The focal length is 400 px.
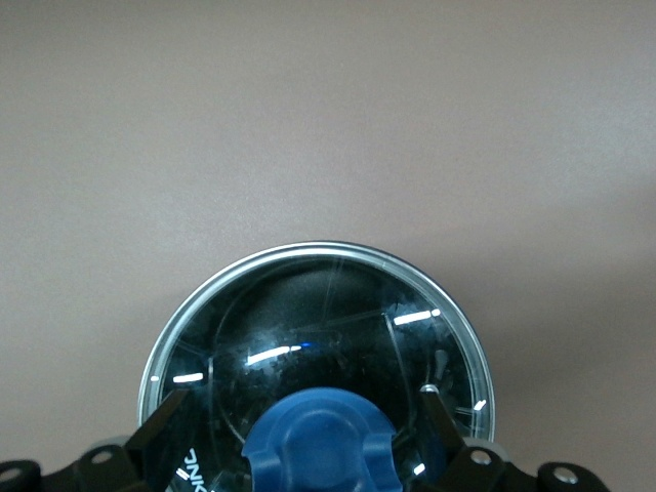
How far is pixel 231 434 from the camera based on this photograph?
0.668 feet

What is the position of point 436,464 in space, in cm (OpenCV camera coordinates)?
(3.2, 6.5, 12.0)

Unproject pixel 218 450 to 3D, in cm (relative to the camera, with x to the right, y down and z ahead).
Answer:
(-5.7, 10.2, 20.1)

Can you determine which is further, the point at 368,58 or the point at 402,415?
the point at 368,58

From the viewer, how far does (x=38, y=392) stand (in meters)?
0.266

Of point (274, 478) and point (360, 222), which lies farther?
point (360, 222)

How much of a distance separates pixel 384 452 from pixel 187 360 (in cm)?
10.9

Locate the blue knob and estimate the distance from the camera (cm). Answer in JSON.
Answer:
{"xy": [319, 451], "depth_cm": 13.7}

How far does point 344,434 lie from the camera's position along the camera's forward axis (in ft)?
0.456

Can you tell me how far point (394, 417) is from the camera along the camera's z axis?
0.216 meters

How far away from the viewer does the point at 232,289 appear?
0.642 feet

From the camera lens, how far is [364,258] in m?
0.199

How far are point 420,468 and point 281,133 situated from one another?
0.730 ft

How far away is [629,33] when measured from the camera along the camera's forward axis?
28.9 centimetres

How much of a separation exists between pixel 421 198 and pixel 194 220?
0.159 meters

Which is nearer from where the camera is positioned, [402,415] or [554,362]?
[402,415]

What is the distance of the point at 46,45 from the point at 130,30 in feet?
0.187

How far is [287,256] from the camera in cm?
19.3
